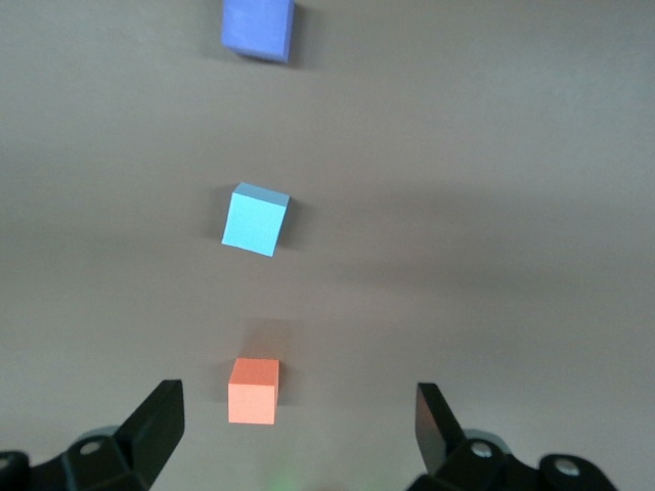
Prompt: Relative to the claw's center line in the wrist camera, how far up or down is the blue block at [256, 25]?
Response: Up: 243mm

Prompt: hmm, the orange block at [253, 386]... left of my hand or right?
Response: Left

Prompt: how far do the fingers have to go forward to get to the blue block at [256, 25]
Response: 237mm

Prompt: Please report the distance between the lens and the orange block at [253, 386].
Response: 511mm

